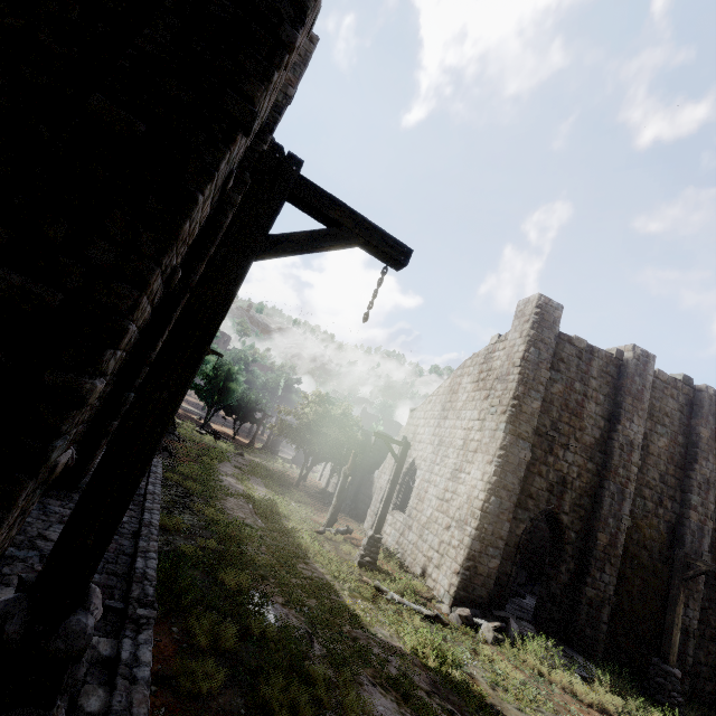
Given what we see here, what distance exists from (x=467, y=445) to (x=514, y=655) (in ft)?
24.1

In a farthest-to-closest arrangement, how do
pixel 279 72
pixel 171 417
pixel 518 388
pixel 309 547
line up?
pixel 518 388 → pixel 309 547 → pixel 279 72 → pixel 171 417

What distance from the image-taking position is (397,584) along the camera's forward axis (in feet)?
37.2

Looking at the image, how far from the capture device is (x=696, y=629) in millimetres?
14156

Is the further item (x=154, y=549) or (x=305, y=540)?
(x=305, y=540)

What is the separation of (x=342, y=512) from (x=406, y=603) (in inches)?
541

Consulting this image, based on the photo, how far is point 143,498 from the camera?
26.7ft

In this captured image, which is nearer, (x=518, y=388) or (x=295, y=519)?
(x=518, y=388)

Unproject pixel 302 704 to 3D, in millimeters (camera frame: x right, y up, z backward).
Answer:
(-767, -4794, -4957)

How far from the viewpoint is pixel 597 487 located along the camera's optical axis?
47.5 ft

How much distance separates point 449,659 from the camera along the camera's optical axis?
309 inches

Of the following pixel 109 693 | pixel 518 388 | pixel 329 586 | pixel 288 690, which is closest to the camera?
pixel 109 693

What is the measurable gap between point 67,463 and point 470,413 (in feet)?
48.8

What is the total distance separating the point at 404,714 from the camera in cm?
568

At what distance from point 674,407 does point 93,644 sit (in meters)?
20.9

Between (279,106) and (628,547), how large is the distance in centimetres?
1985

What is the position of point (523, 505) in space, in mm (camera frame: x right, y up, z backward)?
(6266, -5586, -13594)

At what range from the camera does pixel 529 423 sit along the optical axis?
13766mm

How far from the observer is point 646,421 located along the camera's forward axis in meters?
15.6

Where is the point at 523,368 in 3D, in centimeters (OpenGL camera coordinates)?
(648, -42, -1406)

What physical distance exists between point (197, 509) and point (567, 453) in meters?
14.1

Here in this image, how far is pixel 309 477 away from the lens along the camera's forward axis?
130ft

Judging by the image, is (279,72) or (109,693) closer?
(109,693)
